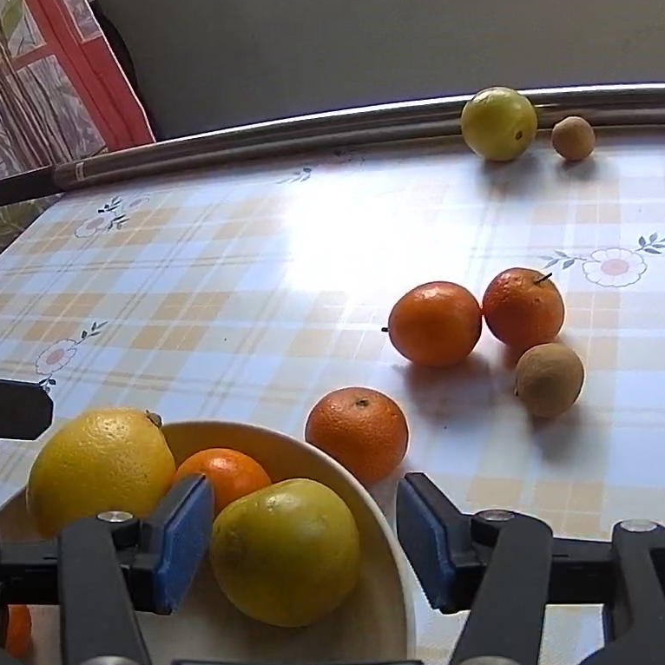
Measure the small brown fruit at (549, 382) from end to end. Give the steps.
Physical size ≈ 2.8 cm
Opposite edges: (549, 343), (549, 418)
Apparent size = 418 - 343 = 75 px
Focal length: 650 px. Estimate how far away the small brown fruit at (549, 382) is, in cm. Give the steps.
Depth = focal length × physical size / apparent size = 650 × 2.8 / 75 = 24.3 cm
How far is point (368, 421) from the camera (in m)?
0.225
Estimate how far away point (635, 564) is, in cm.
7.4
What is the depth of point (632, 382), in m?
0.229
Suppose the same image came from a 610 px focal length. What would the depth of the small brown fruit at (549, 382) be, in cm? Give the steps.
Depth = focal length × physical size / apparent size = 610 × 2.8 / 75 = 22.8 cm
